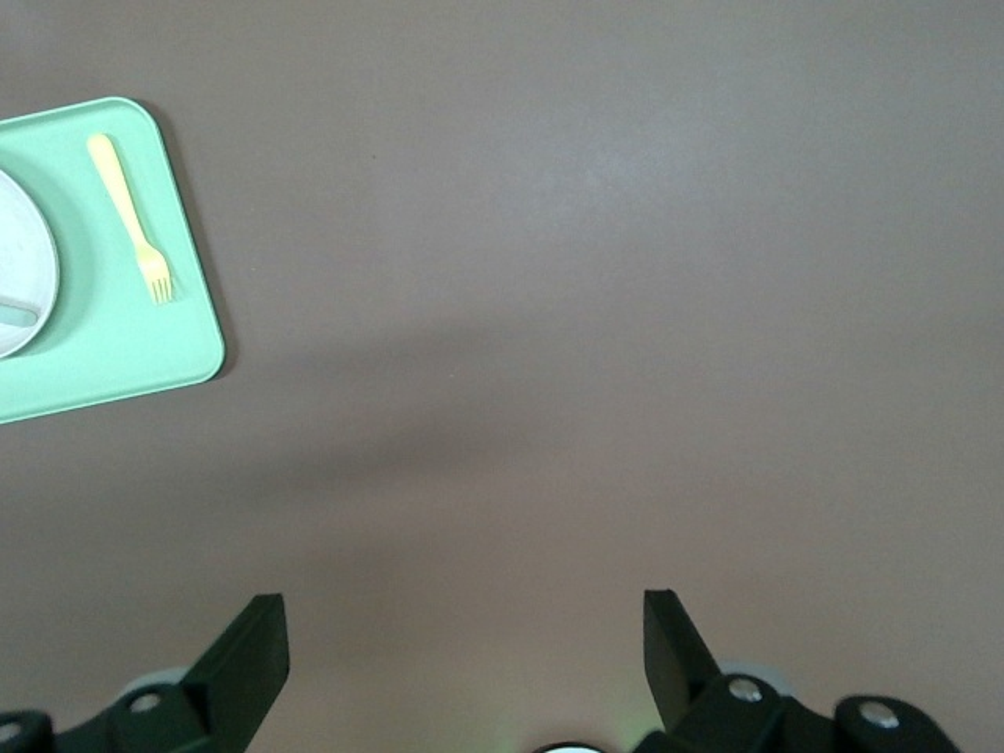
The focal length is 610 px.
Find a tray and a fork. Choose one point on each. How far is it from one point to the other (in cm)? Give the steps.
Tray: pixel (110, 345), depth ≈ 58.5 cm
Fork: pixel (151, 262), depth ≈ 56.8 cm
Offset across the image ≈ 9.2 cm
Depth offset = 58.5 - 56.8 = 1.7 cm
Total distance = √(offset across the image² + depth offset²) = √(9.2² + 1.7²) = 9.4 cm
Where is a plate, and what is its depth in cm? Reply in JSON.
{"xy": [29, 265], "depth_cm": 56.5}
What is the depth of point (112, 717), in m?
0.100
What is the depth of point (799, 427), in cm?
60.2
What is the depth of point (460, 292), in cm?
57.8
